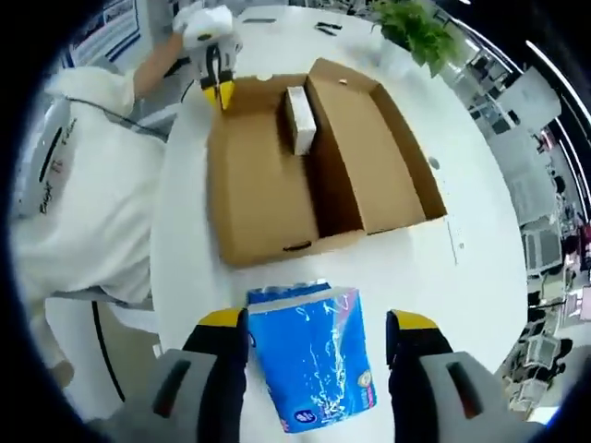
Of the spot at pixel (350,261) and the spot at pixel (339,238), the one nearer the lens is the spot at pixel (339,238).
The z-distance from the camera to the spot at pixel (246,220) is 10.6 inches.
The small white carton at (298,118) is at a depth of 10.3 inches.
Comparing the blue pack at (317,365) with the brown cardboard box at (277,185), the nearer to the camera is the blue pack.
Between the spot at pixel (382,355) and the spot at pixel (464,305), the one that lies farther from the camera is the spot at pixel (464,305).
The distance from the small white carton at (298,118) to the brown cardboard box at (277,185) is 4.3 inches.
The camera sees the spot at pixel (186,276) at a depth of 9.2 inches.
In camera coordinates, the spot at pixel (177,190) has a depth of 10.3 inches.
